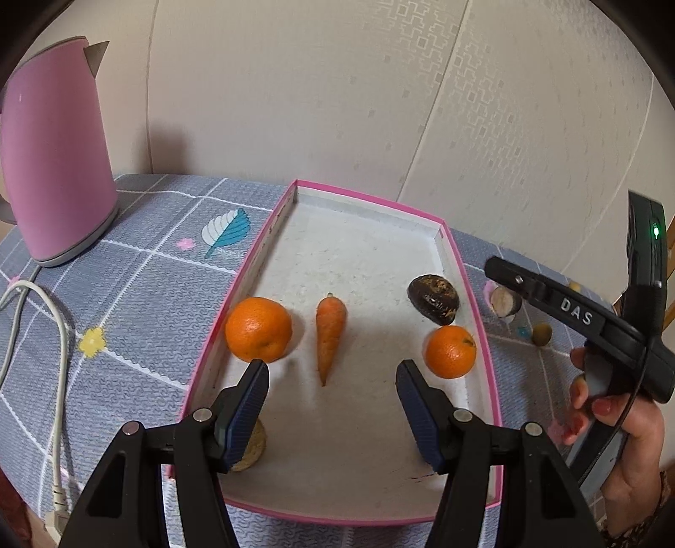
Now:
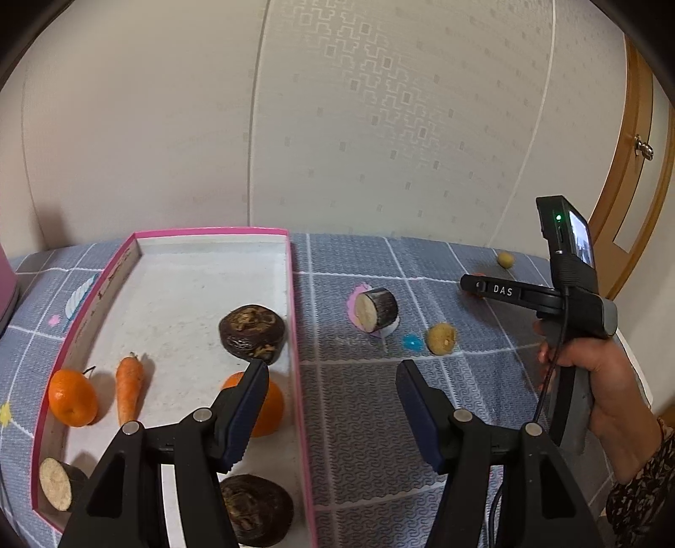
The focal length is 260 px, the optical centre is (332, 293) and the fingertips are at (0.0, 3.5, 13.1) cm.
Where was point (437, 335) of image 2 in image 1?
[541, 330]
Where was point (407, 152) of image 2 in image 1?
[532, 181]
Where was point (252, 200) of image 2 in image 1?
[407, 183]
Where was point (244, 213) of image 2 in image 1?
[397, 192]
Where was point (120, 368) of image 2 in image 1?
[327, 305]
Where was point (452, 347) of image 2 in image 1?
[546, 343]
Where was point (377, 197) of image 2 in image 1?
[501, 212]
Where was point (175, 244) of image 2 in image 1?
[335, 201]
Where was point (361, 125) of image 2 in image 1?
[508, 152]
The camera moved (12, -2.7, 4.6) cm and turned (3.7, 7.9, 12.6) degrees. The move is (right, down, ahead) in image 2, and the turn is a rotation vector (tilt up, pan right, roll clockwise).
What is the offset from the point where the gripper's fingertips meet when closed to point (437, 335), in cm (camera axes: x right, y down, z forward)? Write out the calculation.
In image 1: (541, 330)
Lens distortion: too large to triangulate
Estimated depth ≈ 19.8 cm
Right of the camera ≈ 8.5 cm
Down from the camera ≈ 3.4 cm
Offset = (right, down, depth) - fingertips = (8.5, 3.4, 19.8) - (0.0, 3.5, 13.1) = (8.5, -0.1, 6.7) cm
If I closed now, would that point be between the fingertips? no
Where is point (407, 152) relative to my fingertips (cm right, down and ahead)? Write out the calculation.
In image 1: (532, 181)
Lens distortion: too large to triangulate
Estimated depth ≈ 27.0 cm
Right of the camera ≈ 9.1 cm
Down from the camera ≈ -17.0 cm
Offset = (right, down, depth) - fingertips = (9.1, -17.0, 27.0) - (0.0, 3.5, 13.1) = (9.1, -20.5, 13.9) cm
If I closed now, would that point be between the fingertips? no
